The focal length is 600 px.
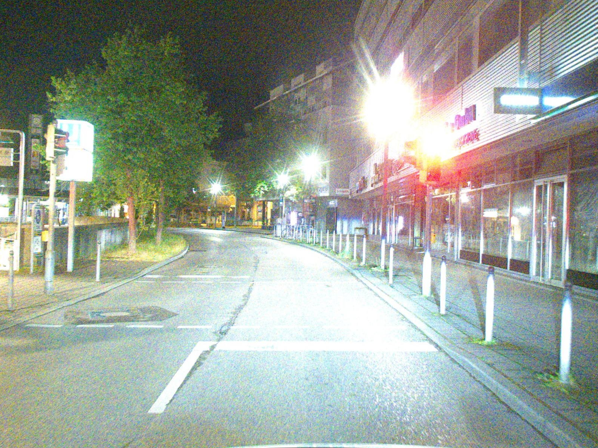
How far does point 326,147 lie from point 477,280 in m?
40.5

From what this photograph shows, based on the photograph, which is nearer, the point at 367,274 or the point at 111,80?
the point at 367,274

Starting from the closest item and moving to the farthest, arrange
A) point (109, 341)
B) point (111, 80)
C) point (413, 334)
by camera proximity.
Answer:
point (109, 341), point (413, 334), point (111, 80)

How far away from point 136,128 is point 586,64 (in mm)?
15469

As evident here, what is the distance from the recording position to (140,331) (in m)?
8.37

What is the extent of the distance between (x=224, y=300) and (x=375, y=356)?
17.2 feet

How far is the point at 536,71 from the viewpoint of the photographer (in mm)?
11791

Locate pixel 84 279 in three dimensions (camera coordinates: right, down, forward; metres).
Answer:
(-5.08, 1.26, 14.43)

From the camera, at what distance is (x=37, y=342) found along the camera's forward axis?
754 centimetres

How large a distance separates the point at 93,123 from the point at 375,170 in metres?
16.3

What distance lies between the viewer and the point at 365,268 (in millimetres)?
17681

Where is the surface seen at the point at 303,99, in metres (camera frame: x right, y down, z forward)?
(0.47, -12.33, 62.29)

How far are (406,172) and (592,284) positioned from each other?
12.8 m

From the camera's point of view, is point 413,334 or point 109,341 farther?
point 413,334

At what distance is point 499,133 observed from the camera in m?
13.8

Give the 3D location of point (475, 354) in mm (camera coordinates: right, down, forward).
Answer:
(1973, 1387, 6712)

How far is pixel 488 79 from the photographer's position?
1470 centimetres

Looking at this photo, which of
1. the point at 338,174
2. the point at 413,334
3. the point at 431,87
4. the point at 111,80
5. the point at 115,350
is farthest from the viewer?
the point at 338,174

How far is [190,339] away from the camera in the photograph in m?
7.68

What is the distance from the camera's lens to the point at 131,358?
6670mm

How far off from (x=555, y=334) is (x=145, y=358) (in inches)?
204

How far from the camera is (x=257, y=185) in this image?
2080 inches

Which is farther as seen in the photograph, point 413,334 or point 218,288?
point 218,288
